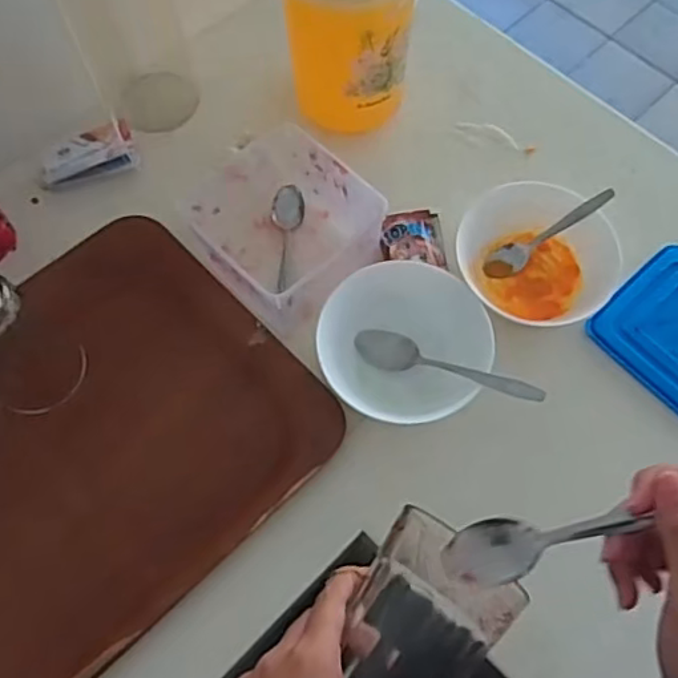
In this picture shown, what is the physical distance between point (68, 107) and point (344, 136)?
0.905 ft

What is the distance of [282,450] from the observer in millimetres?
629

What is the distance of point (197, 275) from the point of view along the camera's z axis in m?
0.679

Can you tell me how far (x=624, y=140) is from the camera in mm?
748

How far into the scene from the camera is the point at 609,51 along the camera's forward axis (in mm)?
1792

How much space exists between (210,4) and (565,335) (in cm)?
49.2

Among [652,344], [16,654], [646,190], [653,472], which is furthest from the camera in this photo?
[646,190]

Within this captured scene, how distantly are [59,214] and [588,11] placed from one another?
160.2 cm

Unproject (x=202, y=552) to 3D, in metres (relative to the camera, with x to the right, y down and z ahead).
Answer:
(-0.106, 0.166, 0.603)

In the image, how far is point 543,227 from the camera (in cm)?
68.9

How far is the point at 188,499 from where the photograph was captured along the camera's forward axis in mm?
631

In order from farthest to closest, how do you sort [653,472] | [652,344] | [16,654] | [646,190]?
[646,190], [652,344], [16,654], [653,472]

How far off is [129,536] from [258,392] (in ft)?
0.499

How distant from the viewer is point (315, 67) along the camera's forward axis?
2.362 ft

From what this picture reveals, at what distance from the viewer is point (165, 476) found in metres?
0.637

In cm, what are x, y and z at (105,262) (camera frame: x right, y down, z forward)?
(-21.0, -7.0, 68.2)

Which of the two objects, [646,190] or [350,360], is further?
[646,190]

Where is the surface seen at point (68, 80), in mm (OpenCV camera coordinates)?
(-264, -253, 729)

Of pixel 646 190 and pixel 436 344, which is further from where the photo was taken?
pixel 646 190

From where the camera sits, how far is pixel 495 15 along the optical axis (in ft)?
6.097

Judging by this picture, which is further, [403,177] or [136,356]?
[403,177]

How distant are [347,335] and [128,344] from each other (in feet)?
0.632

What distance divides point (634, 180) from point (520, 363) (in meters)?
0.254
